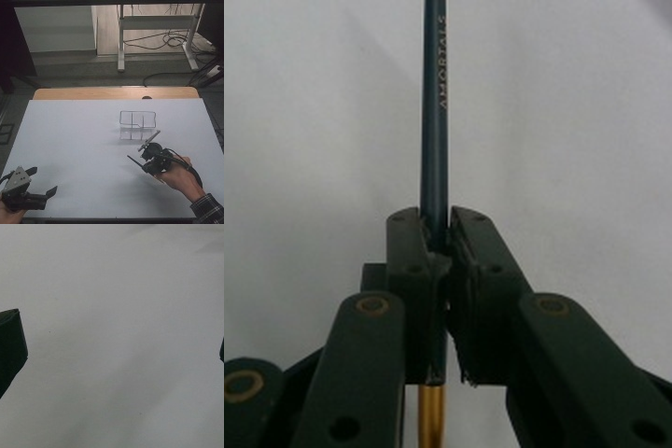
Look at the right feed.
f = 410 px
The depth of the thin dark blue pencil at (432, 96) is 9.9 cm.
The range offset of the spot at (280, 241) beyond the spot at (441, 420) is 5.0 cm.
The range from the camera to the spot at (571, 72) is 15.4 cm.
